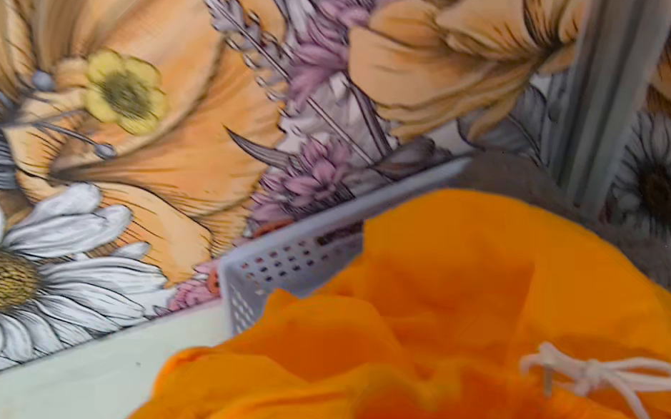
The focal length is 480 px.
<question>whats closer to the camera the spot at pixel (105, 404) or the spot at pixel (51, 138)</question>
<answer>The spot at pixel (51, 138).</answer>
<question>Find the distance between the spot at pixel (452, 155) and the spot at pixel (12, 322). Spell it out.</question>
<answer>Forty-nine centimetres.</answer>
<question>Compute the norm of the vector from the spot at pixel (472, 73) to the spot at pixel (106, 295). Spell it out.</question>
<answer>Forty-one centimetres.</answer>
<question>Tell me how far into the scene the spot at pixel (153, 250) sits, measured from the camera. Spell it out.</question>
<answer>Forty-six centimetres.</answer>
<question>Find the distance between the spot at pixel (472, 73) and the camera. Spell it out.</question>
<answer>Forty-two centimetres.</answer>
